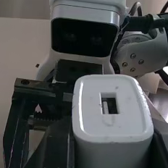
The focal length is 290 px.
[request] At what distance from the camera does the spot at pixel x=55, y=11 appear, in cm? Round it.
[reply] 17 centimeters
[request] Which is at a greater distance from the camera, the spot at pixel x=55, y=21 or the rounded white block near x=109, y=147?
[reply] the spot at pixel x=55, y=21
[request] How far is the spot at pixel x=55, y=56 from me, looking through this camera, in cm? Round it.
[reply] 22 centimeters
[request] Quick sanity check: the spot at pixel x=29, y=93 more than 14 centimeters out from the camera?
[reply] yes
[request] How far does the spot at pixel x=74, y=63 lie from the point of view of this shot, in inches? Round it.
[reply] 9 inches
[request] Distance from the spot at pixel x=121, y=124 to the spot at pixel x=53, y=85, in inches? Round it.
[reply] 5 inches
